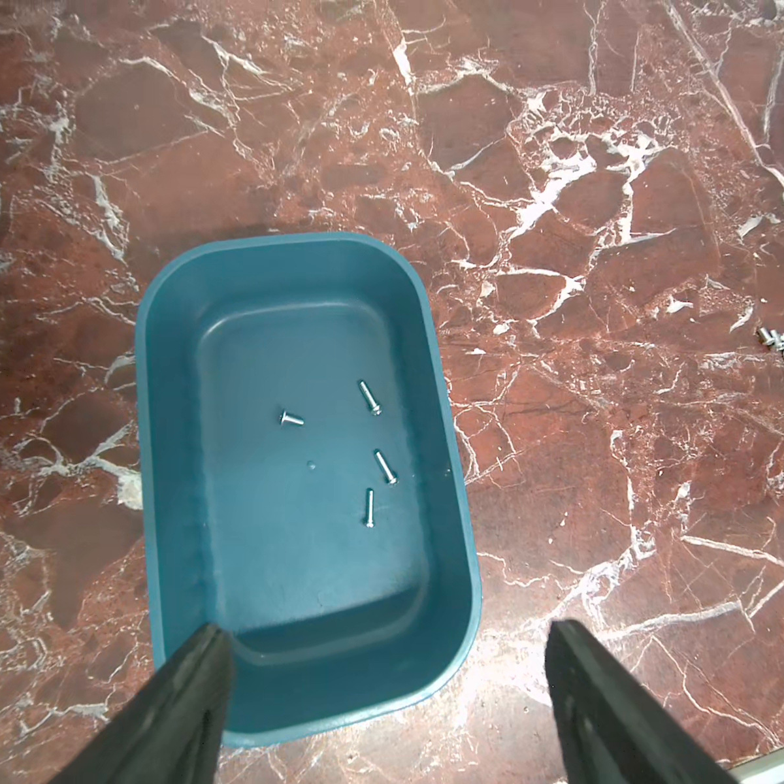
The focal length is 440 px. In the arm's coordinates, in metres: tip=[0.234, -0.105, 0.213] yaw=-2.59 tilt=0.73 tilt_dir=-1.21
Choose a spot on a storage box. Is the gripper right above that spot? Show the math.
Storage box: at (291, 563)
Spot straight below the gripper: (335, 552)
Error right in the picture: about -0.028 m
Error up in the picture: about -0.005 m
Picture right, in the arm's axes = (cos(yaw), sin(yaw)) = (cos(-2.59), sin(-2.59)) = (-0.852, -0.524)
Picture up, in the arm's axes = (-sin(yaw), cos(yaw)) = (0.524, -0.852)
Move = error right * picture right + error up * picture up = -0.028 * (-0.852, -0.524) + (-0.005) * (0.524, -0.852) = (0.021, 0.019) m
Goal = tip + move = (0.234, -0.105) + (0.021, 0.019) = (0.255, -0.086) m
Length of the move = sqrt(0.021^2 + 0.019^2) = 0.028 m
Lined up (within 0.02 m)? 0.028 >= 0.02, so no
